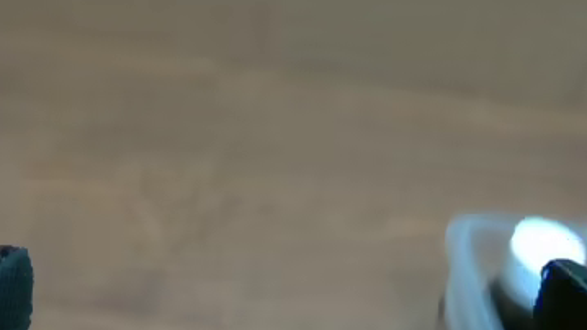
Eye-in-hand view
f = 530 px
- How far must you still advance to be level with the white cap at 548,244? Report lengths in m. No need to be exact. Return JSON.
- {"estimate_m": 0.10}
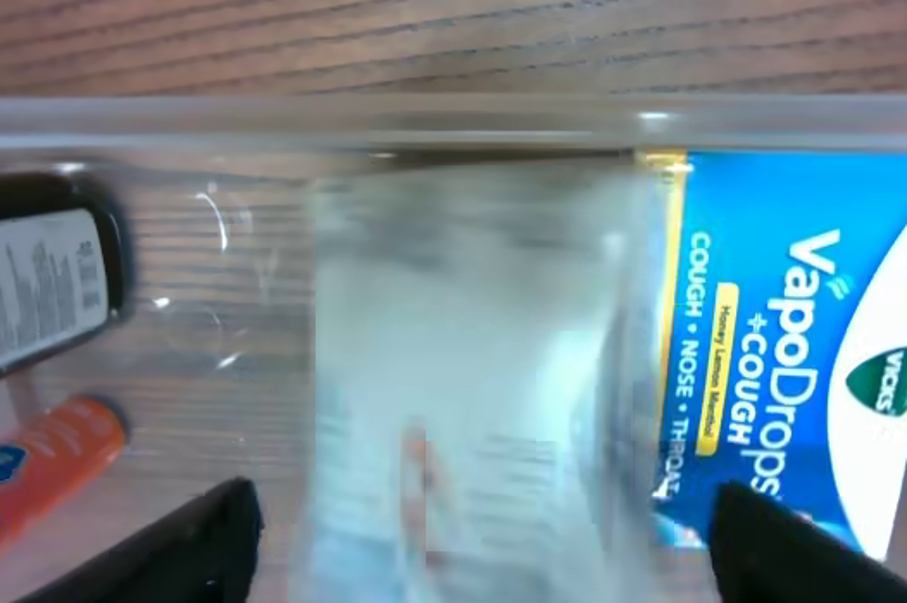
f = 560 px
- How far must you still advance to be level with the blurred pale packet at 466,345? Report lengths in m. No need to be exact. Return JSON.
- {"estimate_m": 0.05}
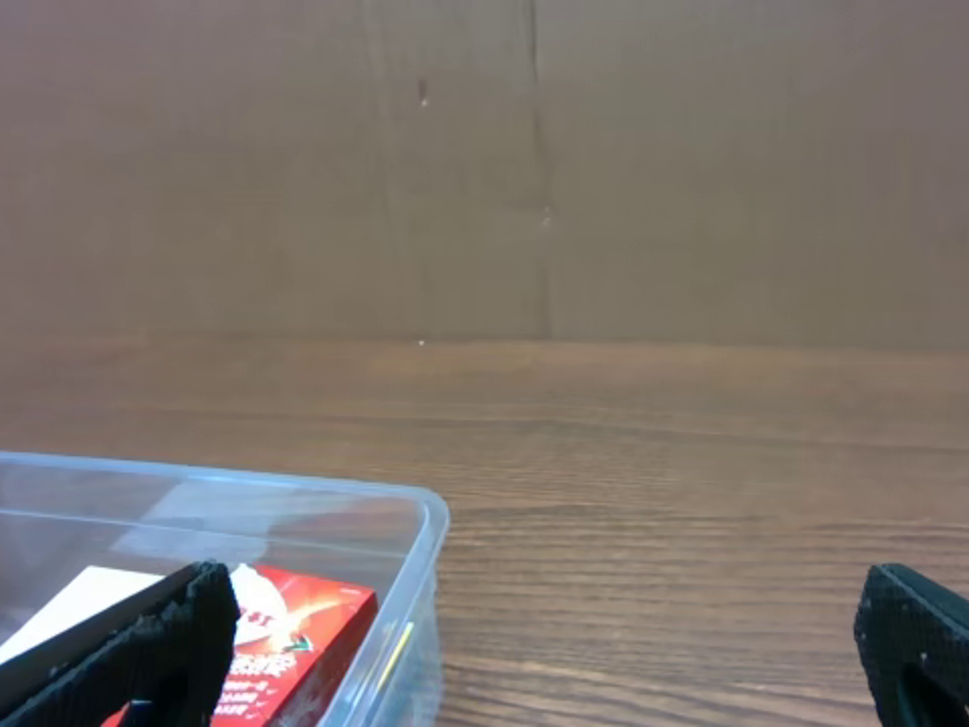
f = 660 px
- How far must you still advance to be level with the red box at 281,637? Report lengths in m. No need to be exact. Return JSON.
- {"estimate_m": 0.11}
